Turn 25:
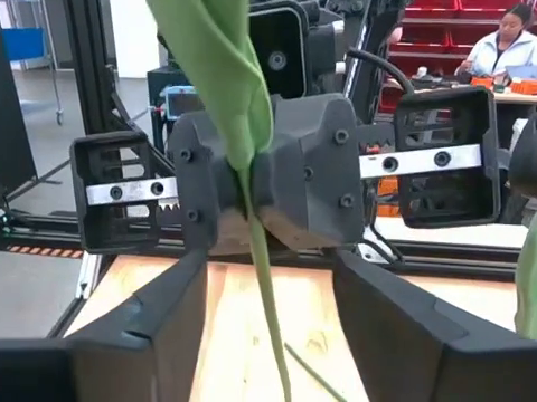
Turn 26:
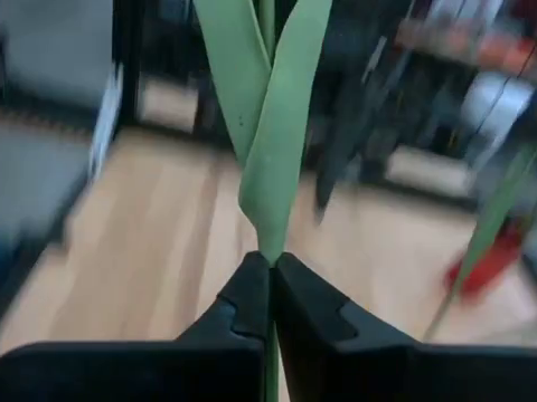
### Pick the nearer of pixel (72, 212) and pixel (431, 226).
pixel (72, 212)

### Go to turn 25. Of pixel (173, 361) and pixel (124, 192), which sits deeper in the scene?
pixel (124, 192)

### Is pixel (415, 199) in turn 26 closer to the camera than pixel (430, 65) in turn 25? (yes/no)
yes

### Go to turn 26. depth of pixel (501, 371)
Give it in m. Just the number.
0.04

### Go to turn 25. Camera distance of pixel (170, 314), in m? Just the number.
0.07

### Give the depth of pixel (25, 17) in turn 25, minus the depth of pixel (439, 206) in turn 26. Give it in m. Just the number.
2.64

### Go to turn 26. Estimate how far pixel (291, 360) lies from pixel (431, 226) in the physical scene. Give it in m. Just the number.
0.67

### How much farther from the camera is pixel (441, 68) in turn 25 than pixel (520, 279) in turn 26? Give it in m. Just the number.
2.85

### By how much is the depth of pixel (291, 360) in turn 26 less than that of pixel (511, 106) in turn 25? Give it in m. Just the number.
2.76

